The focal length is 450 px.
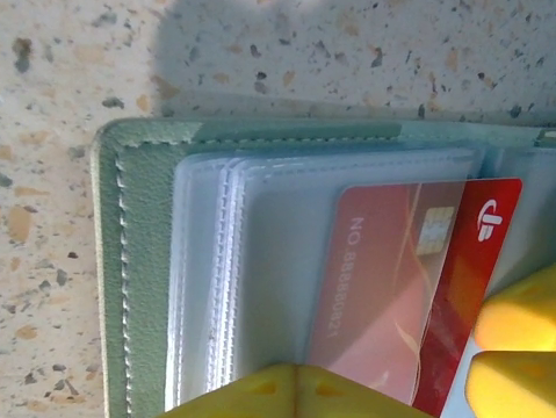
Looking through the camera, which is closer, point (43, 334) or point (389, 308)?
point (43, 334)

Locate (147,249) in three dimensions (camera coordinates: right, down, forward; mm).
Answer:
(-22, 7, 76)

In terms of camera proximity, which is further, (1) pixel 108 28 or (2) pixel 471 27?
(2) pixel 471 27

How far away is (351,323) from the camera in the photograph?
0.314ft

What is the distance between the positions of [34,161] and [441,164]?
0.075m

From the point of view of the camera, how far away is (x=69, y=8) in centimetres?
6.2

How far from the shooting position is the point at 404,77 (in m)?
0.091

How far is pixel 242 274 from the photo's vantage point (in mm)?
80

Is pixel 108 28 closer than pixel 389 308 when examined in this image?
Yes

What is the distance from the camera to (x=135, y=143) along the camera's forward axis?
2.77 inches

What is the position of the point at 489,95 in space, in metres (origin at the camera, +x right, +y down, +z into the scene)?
(0.049, -0.026, 0.103)

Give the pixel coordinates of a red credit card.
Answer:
[394,283]

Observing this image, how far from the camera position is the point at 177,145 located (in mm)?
72

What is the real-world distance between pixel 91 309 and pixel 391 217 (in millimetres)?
59

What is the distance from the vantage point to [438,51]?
0.301ft

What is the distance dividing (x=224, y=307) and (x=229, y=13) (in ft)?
0.163

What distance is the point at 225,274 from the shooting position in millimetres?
80

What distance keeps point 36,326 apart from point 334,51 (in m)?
0.070
